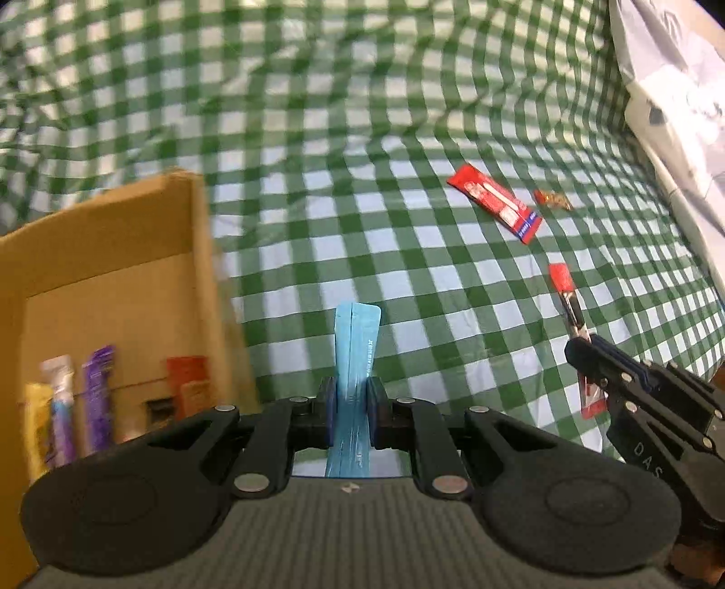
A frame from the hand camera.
Query: What's the camera depth reading for the spot at (400, 278)?
a) 178 millimetres b) 1339 millimetres c) 349 millimetres d) 684 millimetres
Result: c)
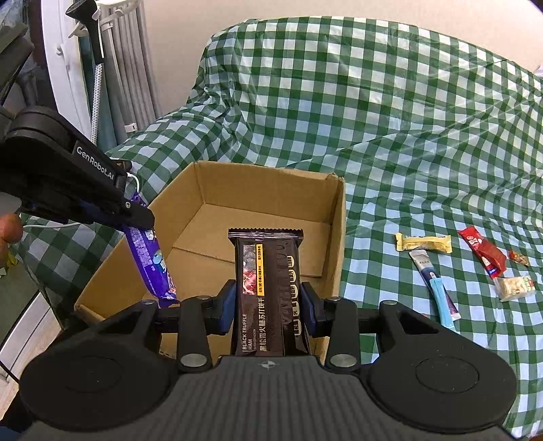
Query: What's the camera depth reading for the spot at (453, 65)?
a) 195 millimetres b) 285 millimetres c) 416 millimetres d) 134 millimetres
Result: c)
